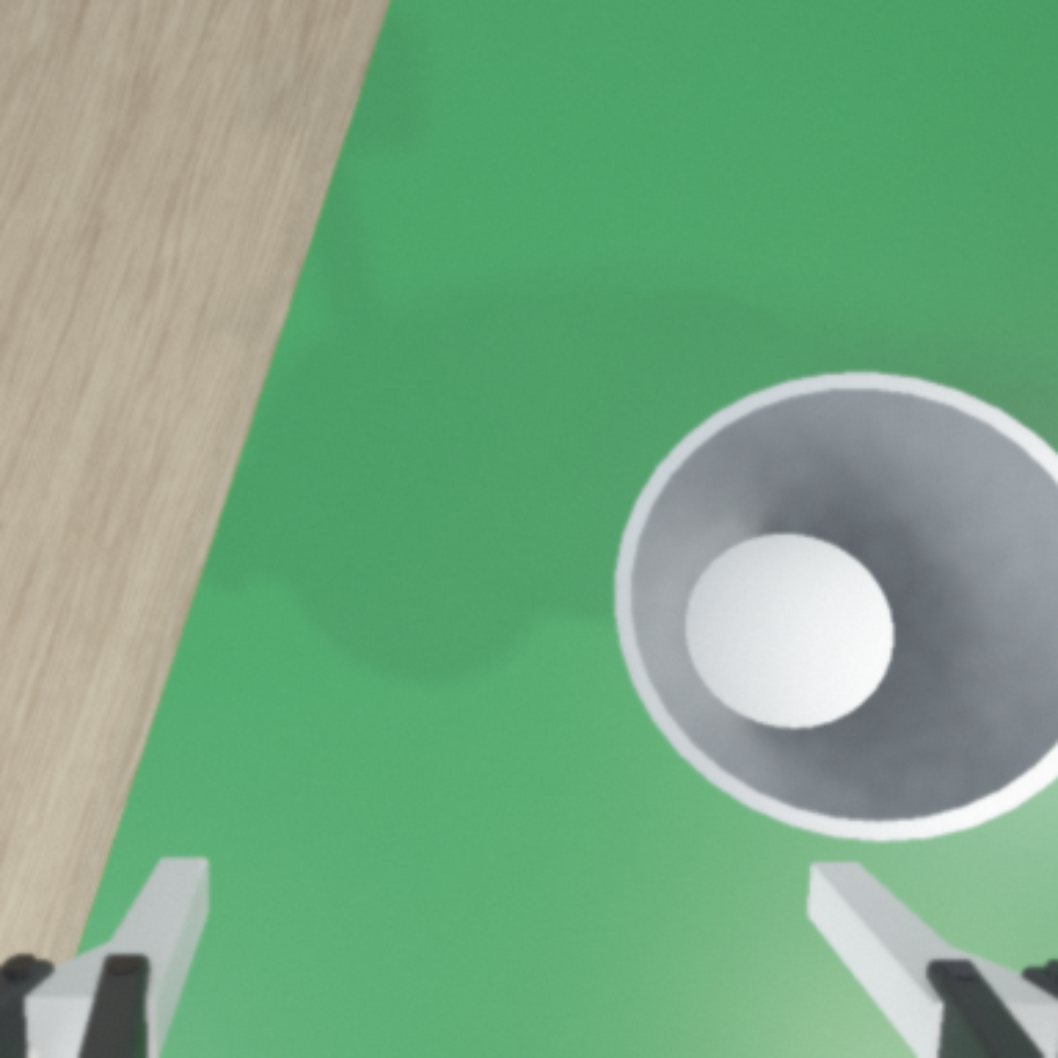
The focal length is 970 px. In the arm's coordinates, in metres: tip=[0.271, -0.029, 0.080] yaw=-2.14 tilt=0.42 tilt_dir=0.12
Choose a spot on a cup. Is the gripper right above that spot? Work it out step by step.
Cup: pixel (863, 607)
Spot straight below the gripper: (569, 807)
Offset right in the picture ≈ 0.085 m
Offset up in the picture ≈ 0.059 m
Picture right, in the arm's axes = (cos(yaw), sin(yaw)) = (cos(-2.14), sin(-2.14)) = (-0.539, -0.842)
Picture up, in the arm's axes = (-sin(yaw), cos(yaw)) = (0.842, -0.539)
Move = offset right * picture right + offset up * picture up = 0.085 * (-0.539, -0.842) + 0.059 * (0.842, -0.539) = (0.004, -0.103) m
Goal = tip + move = (0.271, -0.029) + (0.004, -0.103) = (0.275, -0.132) m
Length of the move = sqrt(0.004^2 + (-0.103)^2) = 0.103 m
Lined up (within 0.02 m)? 0.103 >= 0.02, so no
